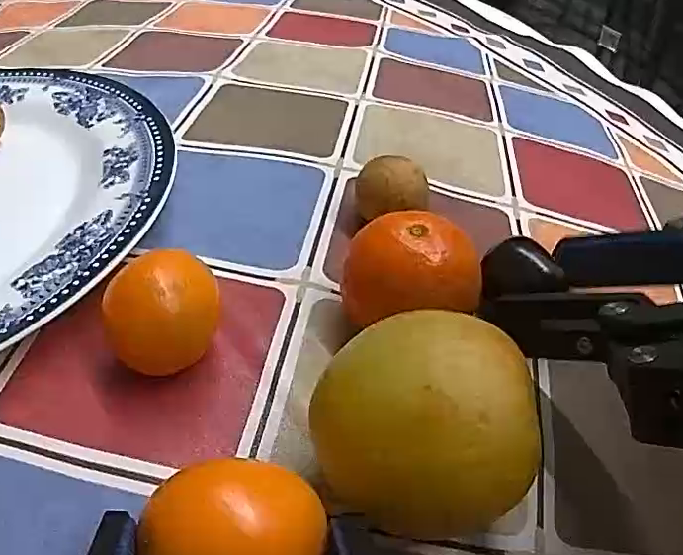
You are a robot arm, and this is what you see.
Calculate the distance from the surface at (200,468) to the surface at (410,275). Answer: 2.9 in
Camera-to-surface at (410,275) range? Answer: 6.1 in
What distance is the surface at (110,299) from the camera at? Answer: 5.6 in
